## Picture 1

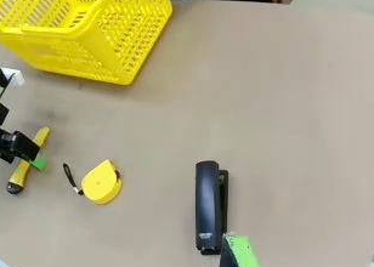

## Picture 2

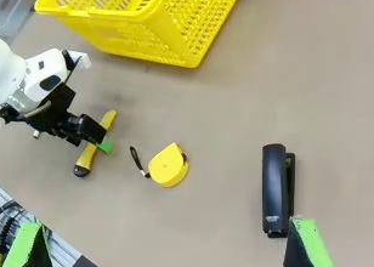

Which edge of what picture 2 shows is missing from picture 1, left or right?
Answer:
left
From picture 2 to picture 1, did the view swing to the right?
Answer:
yes
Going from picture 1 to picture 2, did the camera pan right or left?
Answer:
left
